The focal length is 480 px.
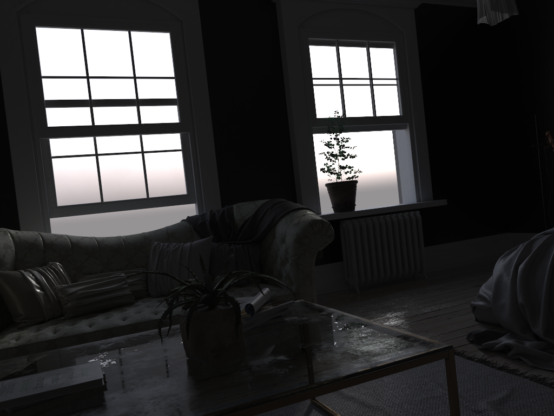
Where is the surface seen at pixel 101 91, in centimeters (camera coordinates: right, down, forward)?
(-166, -119, 453)

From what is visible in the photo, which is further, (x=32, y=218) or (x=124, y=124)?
(x=124, y=124)

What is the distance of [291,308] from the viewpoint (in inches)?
93.6

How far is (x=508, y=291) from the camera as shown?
10.6ft

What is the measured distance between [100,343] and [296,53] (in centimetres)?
410

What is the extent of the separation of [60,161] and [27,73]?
0.81m

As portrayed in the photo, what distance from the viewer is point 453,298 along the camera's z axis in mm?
4618

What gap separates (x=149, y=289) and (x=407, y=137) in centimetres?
376

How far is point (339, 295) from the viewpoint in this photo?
210 inches

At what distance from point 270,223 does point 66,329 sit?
1713 millimetres

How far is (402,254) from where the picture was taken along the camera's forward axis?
5.58 metres

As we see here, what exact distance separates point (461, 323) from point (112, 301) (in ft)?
8.76

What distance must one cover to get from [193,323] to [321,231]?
7.01 feet

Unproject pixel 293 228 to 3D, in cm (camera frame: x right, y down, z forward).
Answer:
(13, 9, 369)

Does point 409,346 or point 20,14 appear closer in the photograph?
point 409,346

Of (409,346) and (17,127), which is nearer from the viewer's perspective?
(409,346)

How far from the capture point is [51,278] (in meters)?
3.49

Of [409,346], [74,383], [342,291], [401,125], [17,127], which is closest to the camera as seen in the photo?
[74,383]

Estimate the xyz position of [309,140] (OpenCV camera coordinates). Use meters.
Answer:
(0.36, -0.87, 5.36)

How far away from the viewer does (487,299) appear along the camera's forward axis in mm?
3435

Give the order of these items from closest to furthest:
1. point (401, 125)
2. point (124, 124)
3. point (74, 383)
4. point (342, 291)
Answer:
point (74, 383), point (124, 124), point (342, 291), point (401, 125)

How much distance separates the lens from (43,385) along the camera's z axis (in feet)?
4.78

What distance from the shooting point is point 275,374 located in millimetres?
1485
